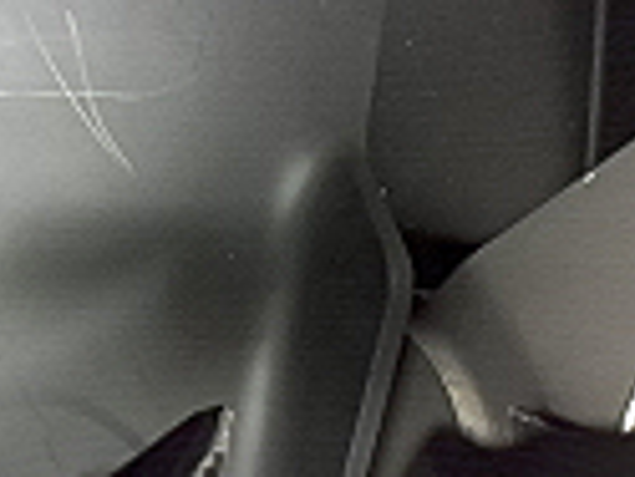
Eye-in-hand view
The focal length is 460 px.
The z-distance from the camera to the spot at (505,119) is 0.264 metres.
Looking at the spot at (444,129) and the spot at (22,220), what sits nearer the lens is the spot at (22,220).
The spot at (566,83) lies at a distance from the spot at (424,83) of about 0.106 metres.
From the lens, the spot at (363,98) is about 0.190 metres away.
As far as I can tell, the spot at (7,200) is 0.141 metres from the camera.
